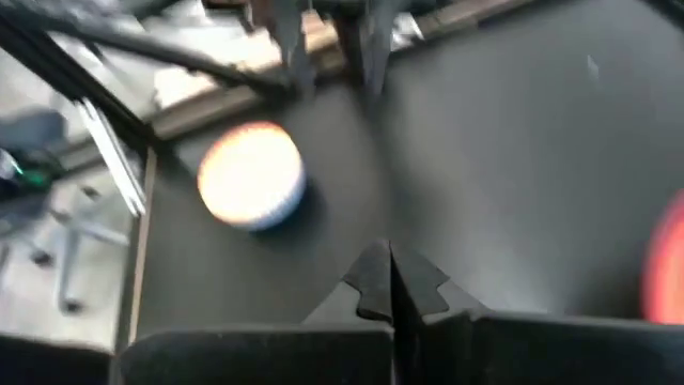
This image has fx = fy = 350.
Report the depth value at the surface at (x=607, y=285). 28.3 centimeters
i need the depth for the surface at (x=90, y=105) 47.6 centimeters
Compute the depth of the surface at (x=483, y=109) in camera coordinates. 44.2 centimeters
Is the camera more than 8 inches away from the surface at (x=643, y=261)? Yes
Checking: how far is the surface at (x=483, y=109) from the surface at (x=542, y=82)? 7.9 centimeters
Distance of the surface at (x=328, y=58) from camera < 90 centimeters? Yes
